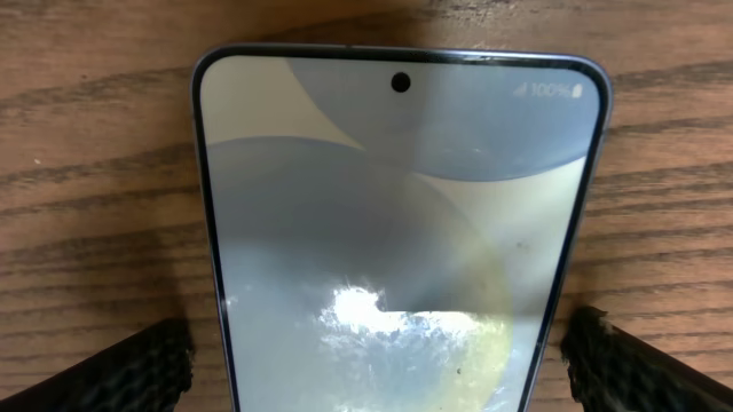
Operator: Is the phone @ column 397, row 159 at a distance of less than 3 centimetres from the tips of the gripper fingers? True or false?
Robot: False
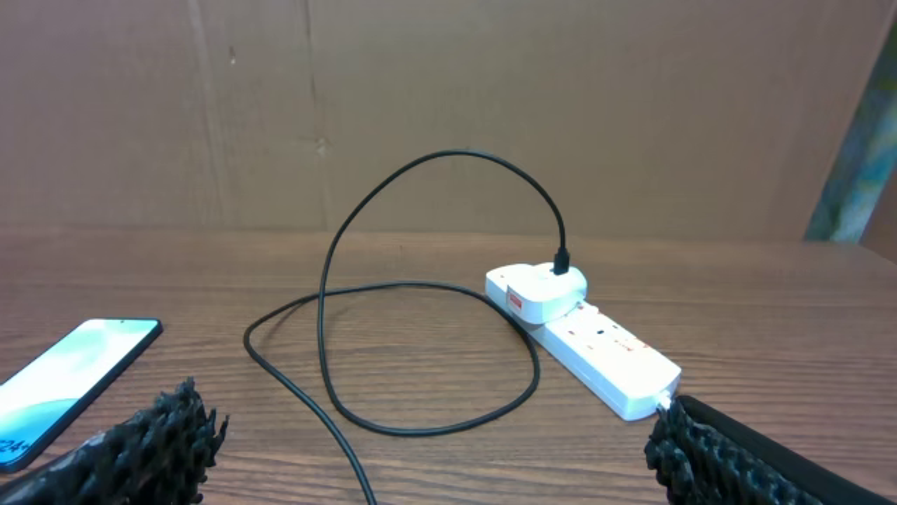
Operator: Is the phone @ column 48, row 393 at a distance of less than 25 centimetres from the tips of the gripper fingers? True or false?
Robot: False
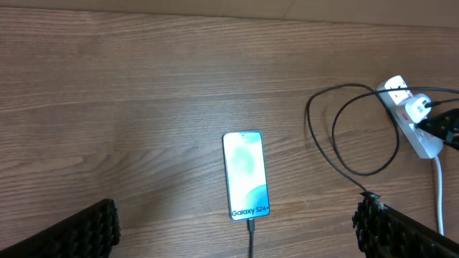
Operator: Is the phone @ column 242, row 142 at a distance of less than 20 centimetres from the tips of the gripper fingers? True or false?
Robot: False
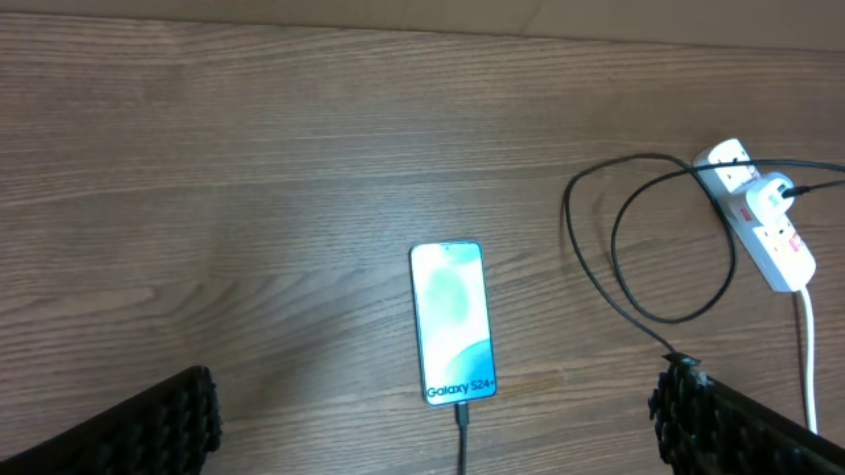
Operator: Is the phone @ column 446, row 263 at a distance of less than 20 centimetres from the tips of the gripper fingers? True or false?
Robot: False
